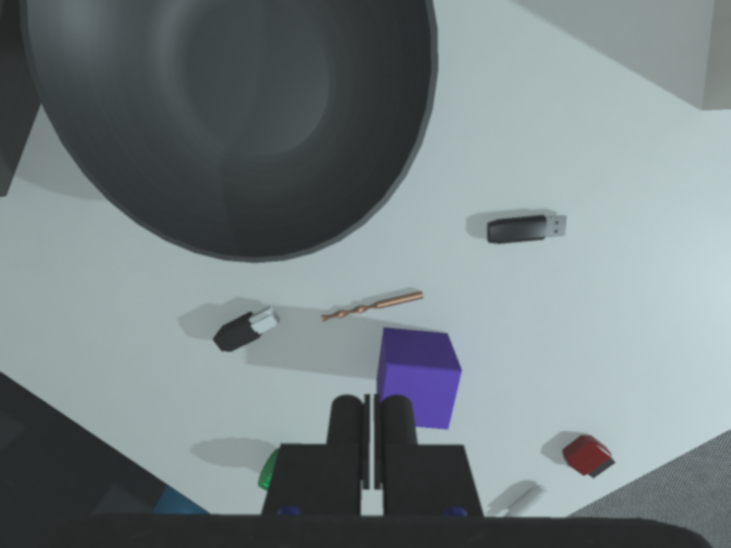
what depth is the bowl at <239, 112> at
(in centimetres) Digits only.

20.1

Tell me whether the plug at <245, 329> is closer to the camera than the spot at pixel <39, 6>. Write 1 for yes and 0 for no.

0

Please tell me the depth of the USB stick at <525, 228> as seen from the camera. (in centimetres) Digits only.

21.9

distance camera the spot at pixel <123, 482>
(in centimetres) Digits only.

54.4

Find the distance between the block at <420, 373> and the camera. (in centimetres) Digits only.

21.3

